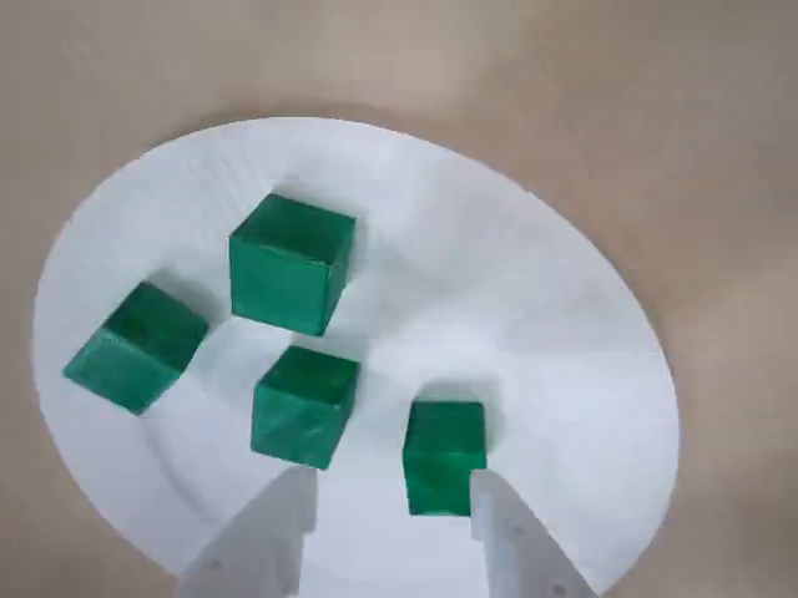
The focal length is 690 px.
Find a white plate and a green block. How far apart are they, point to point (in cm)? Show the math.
White plate: at (549, 324), depth ≈ 13.6 cm
Green block: at (443, 455), depth ≈ 13.4 cm
Offset across the image ≈ 3.4 cm
Depth offset = 13.6 - 13.4 = 0.2 cm
Straight-line distance = √(offset across the image² + depth offset²) = √(3.4² + 0.2²) = 3.4 cm
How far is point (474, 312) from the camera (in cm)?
13.8
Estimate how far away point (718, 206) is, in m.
0.124
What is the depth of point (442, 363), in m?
0.146
